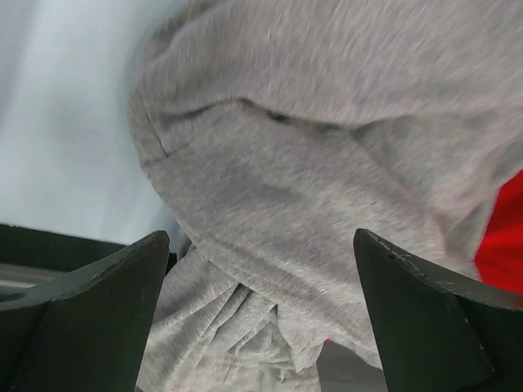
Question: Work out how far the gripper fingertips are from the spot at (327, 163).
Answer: 3 in

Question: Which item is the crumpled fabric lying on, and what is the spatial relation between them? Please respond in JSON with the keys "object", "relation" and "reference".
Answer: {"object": "crumpled fabric", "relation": "on", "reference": "pale, smooth surface"}

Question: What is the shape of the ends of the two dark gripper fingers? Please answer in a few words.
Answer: Blunt with rounded corners

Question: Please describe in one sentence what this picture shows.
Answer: A crumpled greyish piece of fabric lies across a pale surface, with a red area visible at the right and two dark gripper fingers extending into the lower part of the view.

